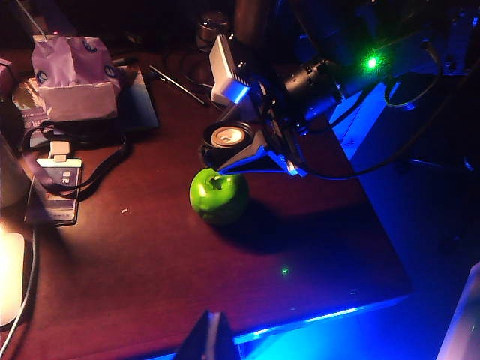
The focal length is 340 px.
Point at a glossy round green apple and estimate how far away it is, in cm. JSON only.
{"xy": [219, 195], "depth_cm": 44.0}
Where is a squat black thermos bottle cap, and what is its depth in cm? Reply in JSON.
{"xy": [226, 136], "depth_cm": 39.6}
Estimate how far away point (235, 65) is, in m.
0.310
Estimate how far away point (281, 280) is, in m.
0.461
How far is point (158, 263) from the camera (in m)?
0.447
